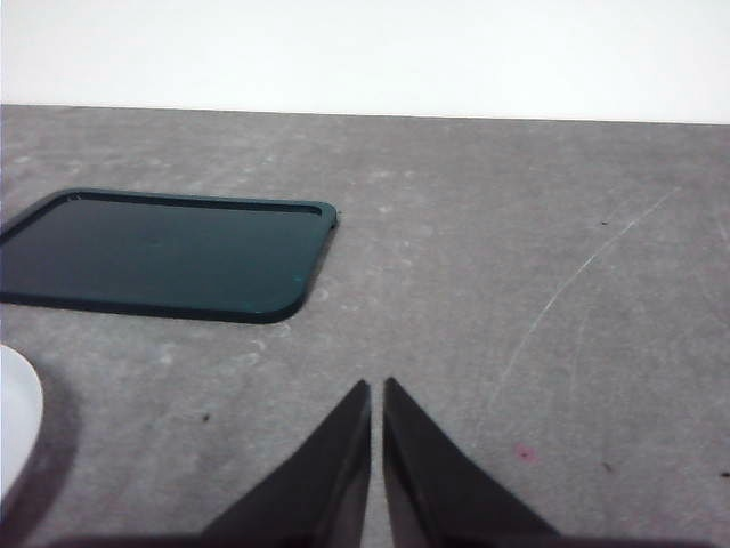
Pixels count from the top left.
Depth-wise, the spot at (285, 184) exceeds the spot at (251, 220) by 69 mm.
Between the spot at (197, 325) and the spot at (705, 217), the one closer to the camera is the spot at (197, 325).
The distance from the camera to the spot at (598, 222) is 432 mm.
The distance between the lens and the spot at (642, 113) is 644 mm.
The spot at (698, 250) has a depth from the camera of 393 mm.
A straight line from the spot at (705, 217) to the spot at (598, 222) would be 93 mm long.
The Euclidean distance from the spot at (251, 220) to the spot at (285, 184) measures 83 mm.
